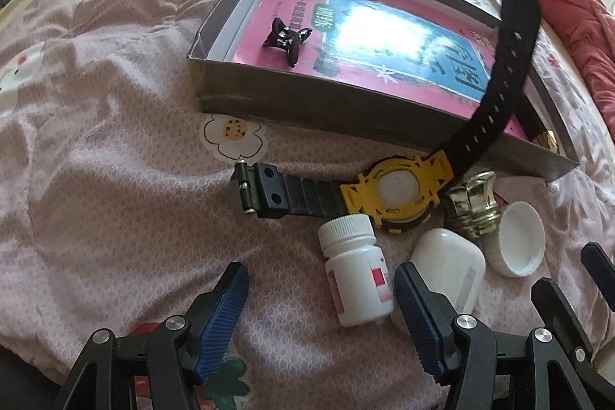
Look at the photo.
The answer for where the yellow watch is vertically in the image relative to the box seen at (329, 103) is down.
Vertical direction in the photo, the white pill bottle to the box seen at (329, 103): up.
